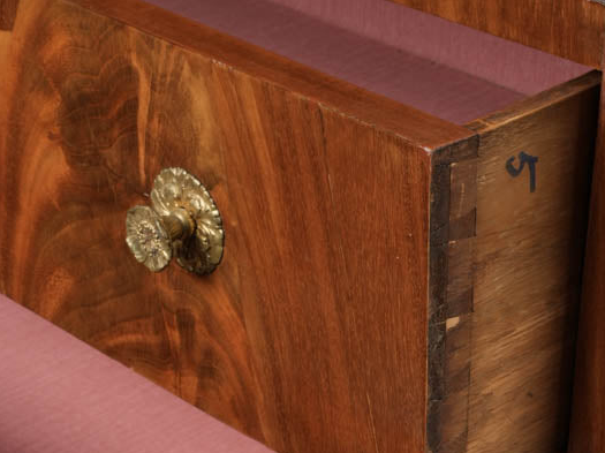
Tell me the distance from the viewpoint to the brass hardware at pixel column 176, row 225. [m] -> 1.179 m
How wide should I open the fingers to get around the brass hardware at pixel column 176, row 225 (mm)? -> 50 mm
